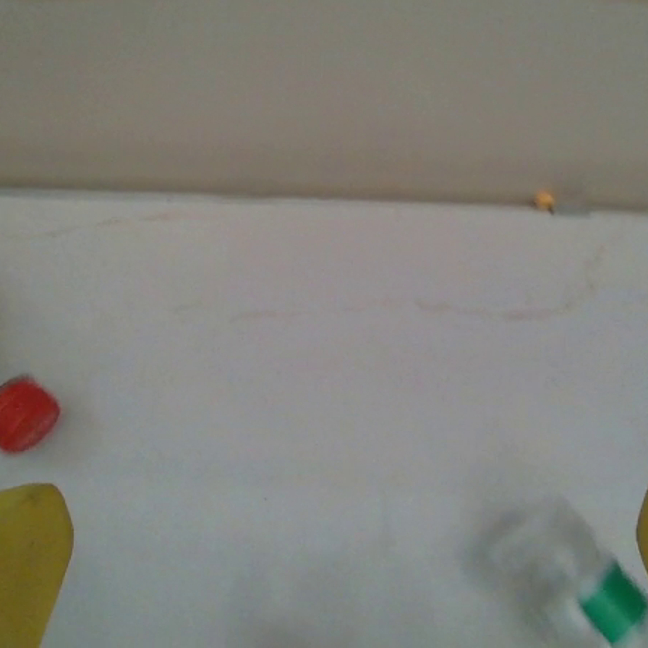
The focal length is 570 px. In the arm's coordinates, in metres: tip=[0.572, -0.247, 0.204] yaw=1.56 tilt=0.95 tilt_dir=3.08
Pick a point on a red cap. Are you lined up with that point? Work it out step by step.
Red cap: at (19, 412)
Where the gripper would land if lowered straight down: (326, 572)
Error right in the image ≈ -0.134 m
Error up in the image ≈ 0.061 m
Image right, in the arm's axes = (cos(yaw), sin(yaw)) = (cos(1.56), sin(1.56)) = (0.011, 1.000)
Image up, in the arm's axes = (-sin(yaw), cos(yaw)) = (-1.000, 0.011)
Move = error right × image right + error up × image up = -0.134 × (0.011, 1.000) + 0.061 × (-1.000, 0.011) = (-0.062, -0.133) m
Target = tip + move = (0.572, -0.247) + (-0.062, -0.133) = (0.510, -0.380) m
Distance to move = √((-0.062)² + (-0.133)²) = 0.147 m
Lined up (within 0.02 m)? 0.147 ≥ 0.02, so no
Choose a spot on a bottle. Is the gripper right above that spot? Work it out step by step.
Bottle: at (576, 598)
Where the gripper would land if lowered straight down: (326, 572)
Error right in the image ≈ 0.090 m
Error up in the image ≈ -0.012 m
Image right, in the arm's axes = (cos(yaw), sin(yaw)) = (cos(1.56), sin(1.56)) = (0.011, 1.000)
Image up, in the arm's axes = (-sin(yaw), cos(yaw)) = (-1.000, 0.011)
Move = error right × image right + error up × image up = 0.090 × (0.011, 1.000) + (-0.012) × (-1.000, 0.011) = (0.013, 0.090) m
Target = tip + move = (0.572, -0.247) + (0.013, 0.090) = (0.585, -0.157) m
Distance to move = √(0.013² + 0.090²) = 0.091 m
Lined up (within 0.02 m)? 0.091 ≥ 0.02, so no
